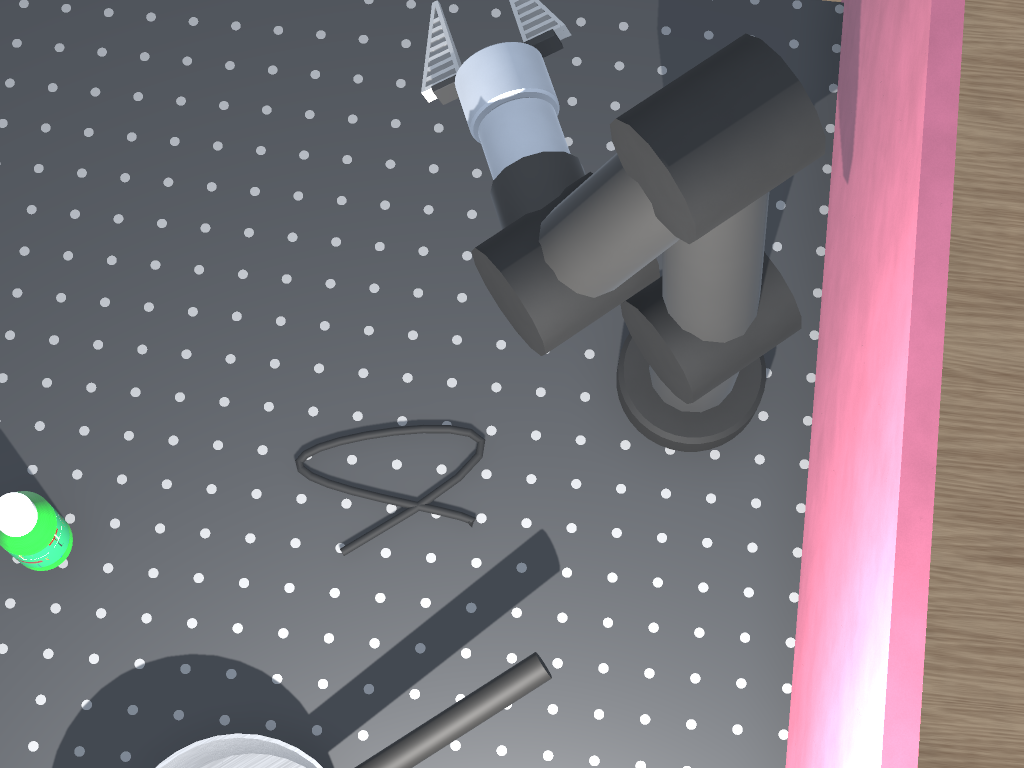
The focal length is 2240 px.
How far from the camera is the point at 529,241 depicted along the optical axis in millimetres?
1460

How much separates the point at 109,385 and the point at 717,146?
648 millimetres

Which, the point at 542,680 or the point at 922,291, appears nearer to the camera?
the point at 922,291

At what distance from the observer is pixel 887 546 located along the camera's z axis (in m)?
1.294

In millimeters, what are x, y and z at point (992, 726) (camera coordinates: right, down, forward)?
(508, 362, 2368)

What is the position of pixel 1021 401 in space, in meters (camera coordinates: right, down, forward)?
(0.559, 0.019, 2.458)

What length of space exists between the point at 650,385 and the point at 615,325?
0.072 meters

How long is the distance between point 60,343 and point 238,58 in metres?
0.273

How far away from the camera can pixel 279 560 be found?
170.3cm

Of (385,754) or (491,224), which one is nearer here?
(385,754)

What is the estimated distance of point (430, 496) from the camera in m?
1.709

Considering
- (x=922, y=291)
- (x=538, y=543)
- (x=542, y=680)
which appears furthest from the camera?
(x=538, y=543)

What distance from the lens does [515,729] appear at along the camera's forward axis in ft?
5.485

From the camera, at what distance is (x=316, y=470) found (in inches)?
67.74

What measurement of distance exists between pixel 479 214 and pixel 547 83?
0.243 m

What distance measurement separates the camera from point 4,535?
1613 mm

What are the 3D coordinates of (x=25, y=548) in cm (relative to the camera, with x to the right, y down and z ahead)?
(-35.2, 11.9, 162.2)

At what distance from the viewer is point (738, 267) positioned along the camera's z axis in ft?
4.643

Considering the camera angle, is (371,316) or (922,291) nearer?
(922,291)

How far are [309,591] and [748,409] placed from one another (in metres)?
0.360

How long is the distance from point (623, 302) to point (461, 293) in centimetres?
23.4

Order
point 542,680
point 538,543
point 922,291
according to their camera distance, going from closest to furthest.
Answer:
1. point 922,291
2. point 542,680
3. point 538,543

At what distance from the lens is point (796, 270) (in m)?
1.764
